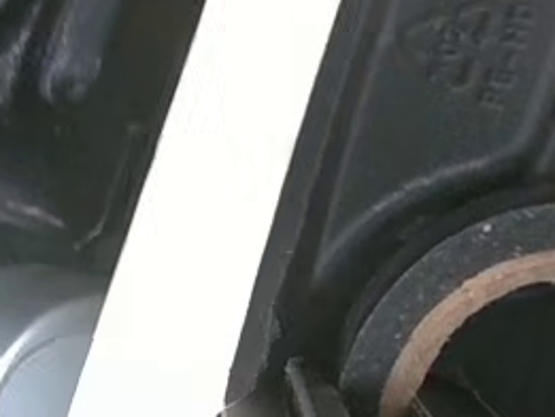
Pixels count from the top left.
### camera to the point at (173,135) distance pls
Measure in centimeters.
14.2

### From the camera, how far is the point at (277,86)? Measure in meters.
0.135

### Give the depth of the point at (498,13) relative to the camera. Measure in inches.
4.1

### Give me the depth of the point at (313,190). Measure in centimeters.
10.2

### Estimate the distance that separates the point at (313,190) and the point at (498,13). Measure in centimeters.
3.1

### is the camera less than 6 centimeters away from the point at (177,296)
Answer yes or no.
No.

